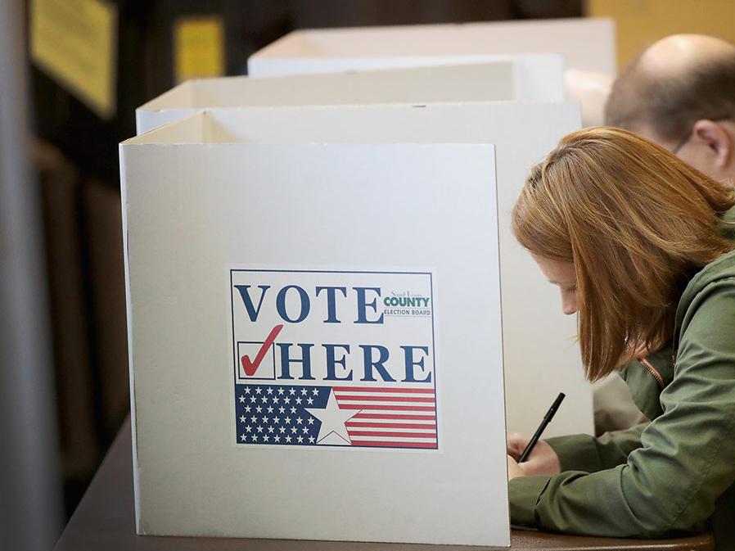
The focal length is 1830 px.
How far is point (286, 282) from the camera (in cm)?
227.6
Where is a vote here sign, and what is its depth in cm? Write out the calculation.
Location: (333, 358)
Endpoints: (232, 338), (435, 377)
Apparent size = √((435 - 232)² + (377 - 338)²) = 207 px
Actual size ≈ 25.7 cm
Depth = focal length · actual size / apparent size = 1830 · 25.7 / 207 = 227.2 cm
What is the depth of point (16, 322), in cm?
153.5
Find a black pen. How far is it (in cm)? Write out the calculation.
Location: (541, 426)
Endpoints: (520, 461), (561, 393)
Apparent size = √((561 - 520)² + (461 - 393)²) = 79 px
Actual size ≈ 11.5 cm
Depth = focal length · actual size / apparent size = 1830 · 11.5 / 79 = 266.4 cm
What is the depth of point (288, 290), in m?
2.277
